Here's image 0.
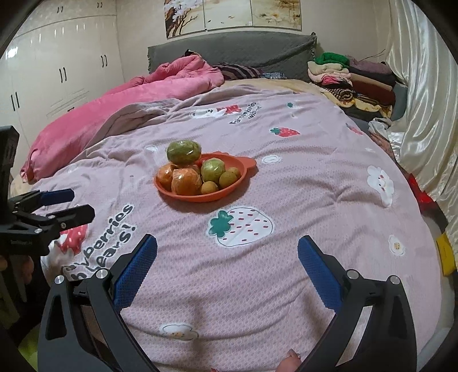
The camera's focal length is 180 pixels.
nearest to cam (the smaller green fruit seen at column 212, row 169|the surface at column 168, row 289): The surface at column 168, row 289.
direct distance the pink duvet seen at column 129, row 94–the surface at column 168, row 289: 28 in.
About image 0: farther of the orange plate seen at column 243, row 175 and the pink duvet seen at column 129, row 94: The pink duvet.
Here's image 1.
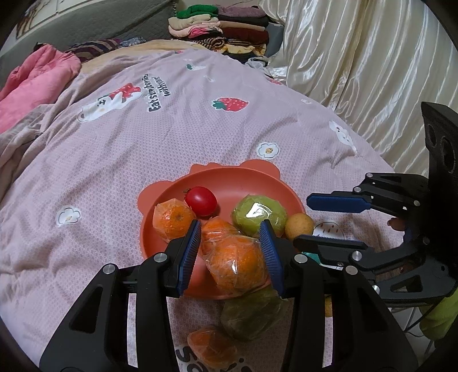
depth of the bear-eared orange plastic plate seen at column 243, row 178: 8 in.
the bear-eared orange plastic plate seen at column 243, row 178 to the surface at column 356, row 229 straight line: 7 in.
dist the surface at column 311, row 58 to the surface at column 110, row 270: 60 in.
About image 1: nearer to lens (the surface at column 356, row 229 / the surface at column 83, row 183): The surface at column 83, row 183.
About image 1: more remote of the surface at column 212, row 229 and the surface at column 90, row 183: The surface at column 90, row 183.
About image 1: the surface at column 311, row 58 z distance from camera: 39 in.
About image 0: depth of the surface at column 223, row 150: 14 in.
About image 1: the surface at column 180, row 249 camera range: 3 in.
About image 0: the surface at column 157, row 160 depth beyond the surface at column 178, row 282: 7 in.
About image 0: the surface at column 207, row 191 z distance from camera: 9 in.
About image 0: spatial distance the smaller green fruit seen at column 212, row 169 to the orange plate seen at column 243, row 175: 2 in.
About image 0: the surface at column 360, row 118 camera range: 44 in.
